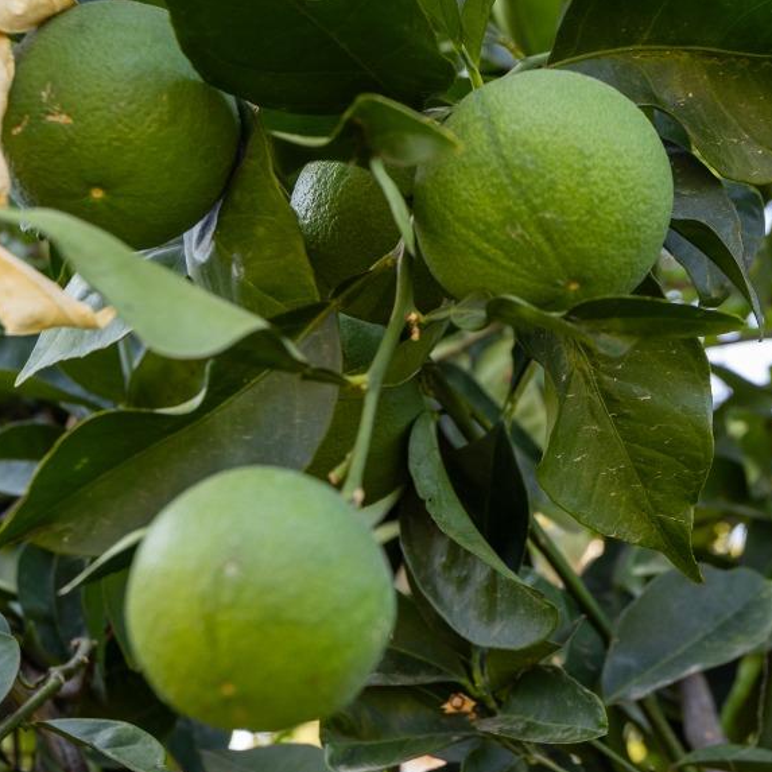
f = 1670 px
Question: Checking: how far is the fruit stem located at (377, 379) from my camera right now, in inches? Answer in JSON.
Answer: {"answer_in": 14.9}

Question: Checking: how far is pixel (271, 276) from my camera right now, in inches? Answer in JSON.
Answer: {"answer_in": 17.3}

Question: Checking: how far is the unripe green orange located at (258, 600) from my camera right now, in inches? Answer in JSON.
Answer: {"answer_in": 12.9}

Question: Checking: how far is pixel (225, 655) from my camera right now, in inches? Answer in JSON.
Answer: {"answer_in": 13.1}

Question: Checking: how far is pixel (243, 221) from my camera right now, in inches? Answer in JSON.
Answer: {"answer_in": 17.3}

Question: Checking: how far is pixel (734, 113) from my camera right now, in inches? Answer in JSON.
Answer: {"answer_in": 18.1}

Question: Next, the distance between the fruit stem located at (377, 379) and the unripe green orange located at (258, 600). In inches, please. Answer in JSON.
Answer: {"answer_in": 2.7}

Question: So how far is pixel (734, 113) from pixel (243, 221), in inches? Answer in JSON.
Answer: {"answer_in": 5.4}

